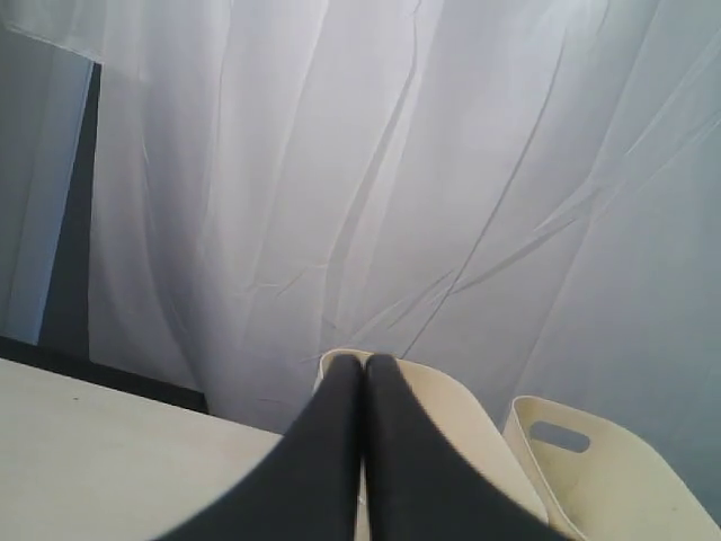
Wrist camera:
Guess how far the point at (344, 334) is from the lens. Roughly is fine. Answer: 0.79 m.
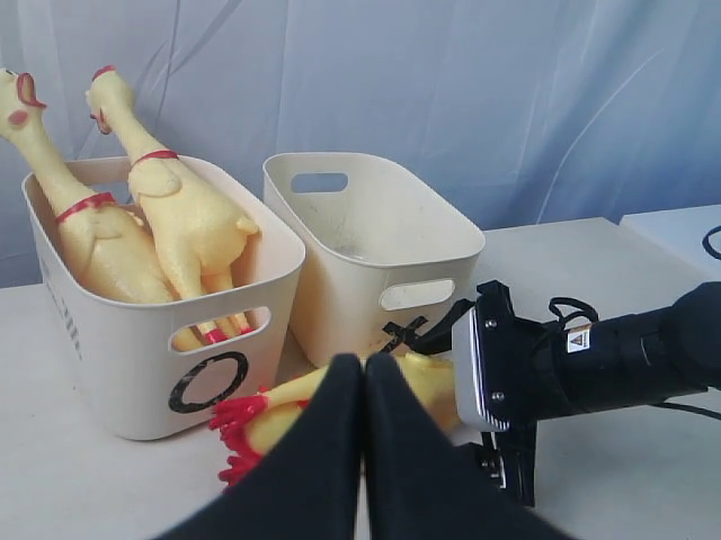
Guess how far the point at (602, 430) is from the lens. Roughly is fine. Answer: 0.55 m.
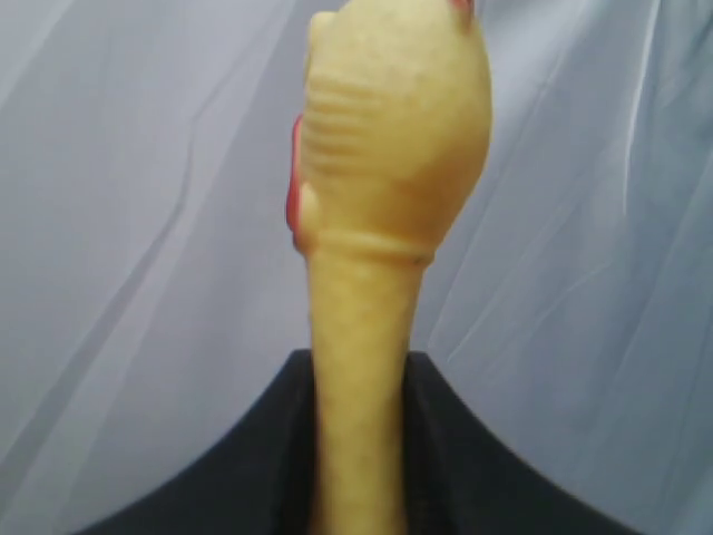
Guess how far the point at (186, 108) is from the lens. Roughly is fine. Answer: 0.39 m.
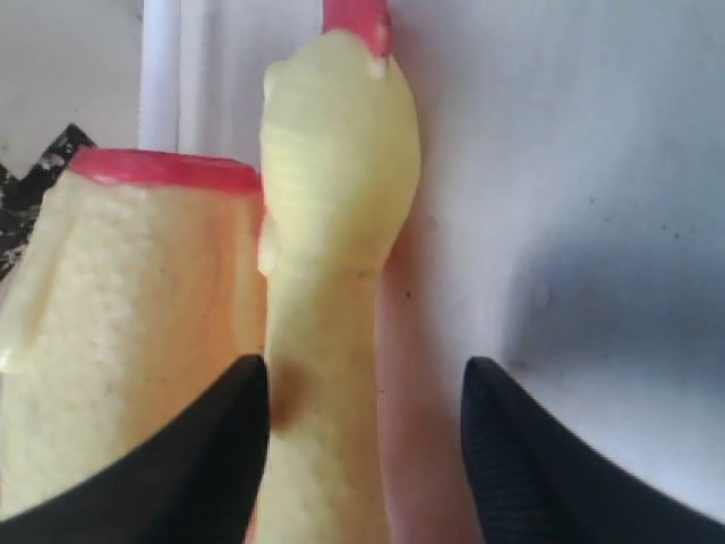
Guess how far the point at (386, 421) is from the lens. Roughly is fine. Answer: 0.16 m.
